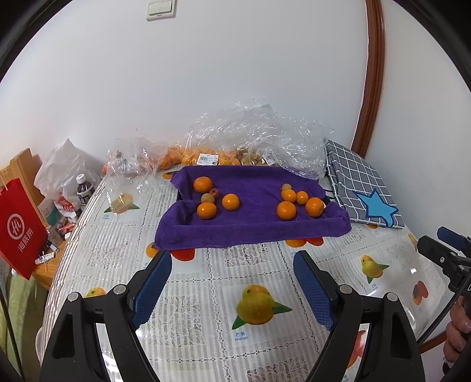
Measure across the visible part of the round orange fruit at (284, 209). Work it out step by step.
Physical span ≈ 4.1 cm
Endpoints: (277, 207), (296, 214)
Span in pixels = √((296 - 277)² + (214 - 207)²) = 20 px
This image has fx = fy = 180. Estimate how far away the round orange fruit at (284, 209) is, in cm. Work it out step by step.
Depth = focal length · physical span / span in pixels = 180 · 4.1 / 20 = 36.9 cm
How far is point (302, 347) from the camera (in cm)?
16.8
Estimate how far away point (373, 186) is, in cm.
45.4
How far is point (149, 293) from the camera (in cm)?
7.6
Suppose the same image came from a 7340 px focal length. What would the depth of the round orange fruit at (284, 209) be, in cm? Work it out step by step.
Depth = focal length · physical span / span in pixels = 7340 · 4.1 / 20 = 1504.7 cm
